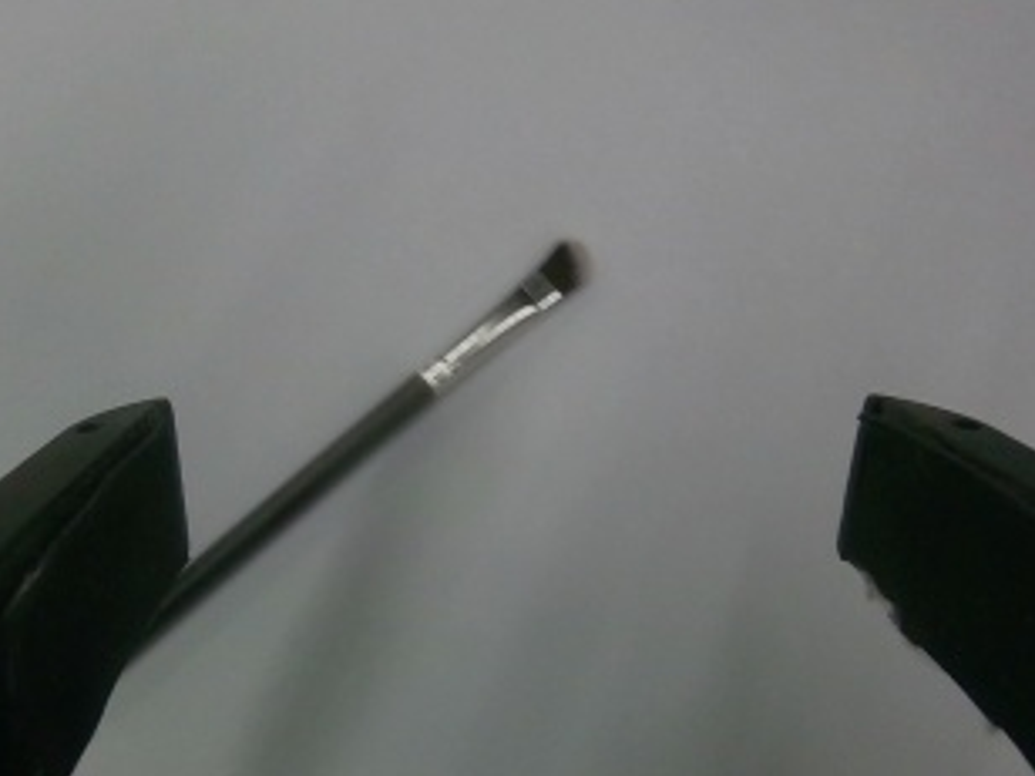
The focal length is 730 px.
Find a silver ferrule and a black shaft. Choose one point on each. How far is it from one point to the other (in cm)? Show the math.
Silver ferrule: at (532, 297), depth ≈ 18.3 cm
Black shaft: at (314, 478), depth ≈ 17.0 cm
Difference across the image ≈ 6.8 cm
Depth difference = 18.3 - 17.0 = 1.3 cm
Straight-line distance = √(difference across the image² + depth difference²) = √(6.8² + 1.3²) = 6.9 cm
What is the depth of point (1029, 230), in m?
0.190
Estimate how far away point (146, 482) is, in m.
0.083
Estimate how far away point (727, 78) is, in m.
0.201
